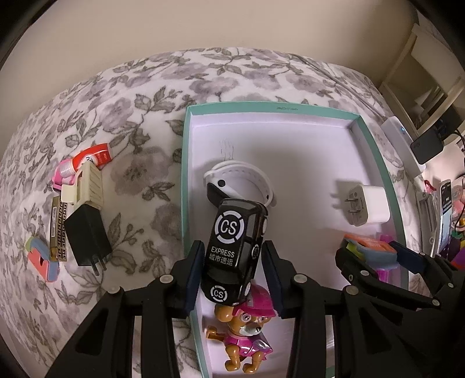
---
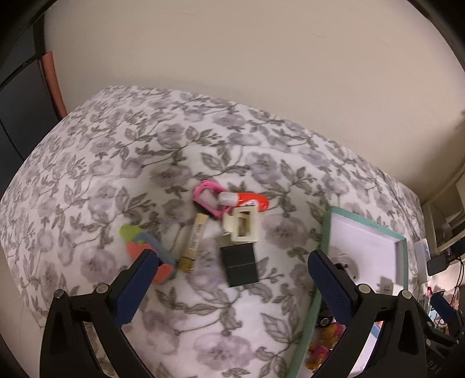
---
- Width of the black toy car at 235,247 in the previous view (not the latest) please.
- 31 mm.
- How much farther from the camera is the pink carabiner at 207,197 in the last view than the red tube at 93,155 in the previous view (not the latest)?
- 120 mm.
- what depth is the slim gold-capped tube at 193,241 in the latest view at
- 220 mm.
